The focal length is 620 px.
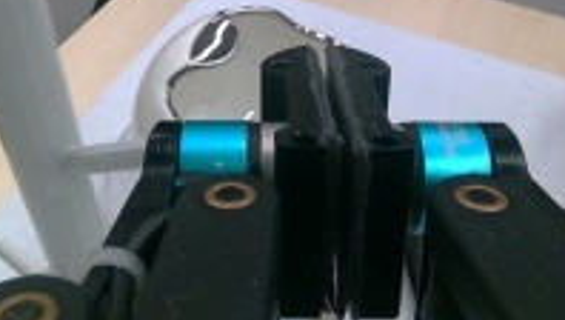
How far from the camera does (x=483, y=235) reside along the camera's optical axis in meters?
0.069

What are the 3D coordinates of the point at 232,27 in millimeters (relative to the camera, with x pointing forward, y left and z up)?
(326, 27, 71)

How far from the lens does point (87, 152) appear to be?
166 millimetres

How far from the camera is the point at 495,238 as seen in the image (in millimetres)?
69

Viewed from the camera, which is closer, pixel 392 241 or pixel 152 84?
pixel 392 241

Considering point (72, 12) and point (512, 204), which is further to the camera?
point (72, 12)

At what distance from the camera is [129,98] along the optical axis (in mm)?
446

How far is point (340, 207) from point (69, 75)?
1.423 ft

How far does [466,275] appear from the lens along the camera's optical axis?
6.7cm

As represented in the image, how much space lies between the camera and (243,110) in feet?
0.999

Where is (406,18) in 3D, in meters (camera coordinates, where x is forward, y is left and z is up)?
(0.557, -0.113, 0.129)

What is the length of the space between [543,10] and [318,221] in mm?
1756

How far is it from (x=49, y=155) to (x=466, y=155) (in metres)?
0.112

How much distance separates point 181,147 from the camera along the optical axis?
3.62 inches

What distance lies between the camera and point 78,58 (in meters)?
0.494

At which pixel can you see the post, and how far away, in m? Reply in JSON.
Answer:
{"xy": [15, 81], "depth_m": 0.143}

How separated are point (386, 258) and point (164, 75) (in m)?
0.232

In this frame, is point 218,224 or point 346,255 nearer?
point 218,224
